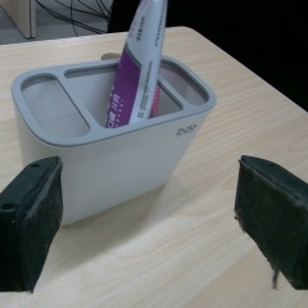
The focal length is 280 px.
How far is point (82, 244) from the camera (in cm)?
23.9
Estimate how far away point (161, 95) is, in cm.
22.9
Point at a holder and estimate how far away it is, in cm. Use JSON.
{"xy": [113, 159], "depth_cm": 19.4}
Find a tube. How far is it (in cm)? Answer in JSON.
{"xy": [139, 71], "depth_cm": 21.0}
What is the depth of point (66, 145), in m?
0.16
